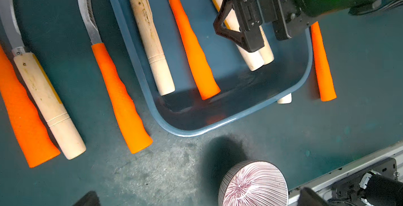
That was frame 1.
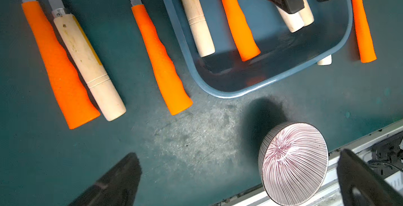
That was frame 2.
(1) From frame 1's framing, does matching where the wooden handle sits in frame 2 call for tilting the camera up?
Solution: no
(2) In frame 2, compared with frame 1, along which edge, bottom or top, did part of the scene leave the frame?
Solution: top
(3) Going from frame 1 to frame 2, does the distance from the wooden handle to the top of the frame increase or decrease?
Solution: decrease
